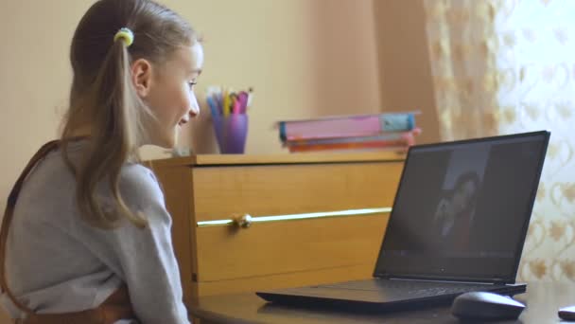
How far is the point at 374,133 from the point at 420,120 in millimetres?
481

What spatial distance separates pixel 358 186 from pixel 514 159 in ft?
2.19

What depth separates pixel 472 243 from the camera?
119 cm

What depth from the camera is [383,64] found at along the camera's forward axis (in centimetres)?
245

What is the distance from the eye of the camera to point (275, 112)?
7.29ft

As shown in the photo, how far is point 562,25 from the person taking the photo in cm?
178

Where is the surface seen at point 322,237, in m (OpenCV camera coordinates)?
(0.08, 0.17, 1.75)

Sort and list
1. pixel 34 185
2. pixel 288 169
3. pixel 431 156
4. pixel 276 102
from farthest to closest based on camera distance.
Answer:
pixel 276 102
pixel 288 169
pixel 431 156
pixel 34 185

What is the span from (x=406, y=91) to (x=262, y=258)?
3.12ft

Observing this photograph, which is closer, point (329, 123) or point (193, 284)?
point (193, 284)

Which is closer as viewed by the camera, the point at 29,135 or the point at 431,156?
the point at 431,156

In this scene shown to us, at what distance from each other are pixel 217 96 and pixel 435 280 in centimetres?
97

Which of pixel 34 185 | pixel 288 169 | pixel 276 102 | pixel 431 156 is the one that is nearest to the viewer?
pixel 34 185

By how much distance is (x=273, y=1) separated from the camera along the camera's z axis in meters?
2.25

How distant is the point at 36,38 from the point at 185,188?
0.59 m

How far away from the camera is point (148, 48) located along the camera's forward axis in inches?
44.4

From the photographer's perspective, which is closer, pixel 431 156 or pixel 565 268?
pixel 431 156

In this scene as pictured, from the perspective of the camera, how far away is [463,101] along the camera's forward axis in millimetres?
2025

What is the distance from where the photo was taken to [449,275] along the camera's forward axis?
1204 millimetres

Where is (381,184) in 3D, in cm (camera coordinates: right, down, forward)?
(23, 5, 186)

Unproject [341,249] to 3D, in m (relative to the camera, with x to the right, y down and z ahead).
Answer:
(0.13, 0.20, 1.77)

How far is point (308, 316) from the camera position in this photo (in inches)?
39.5

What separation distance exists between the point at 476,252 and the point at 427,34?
3.49ft
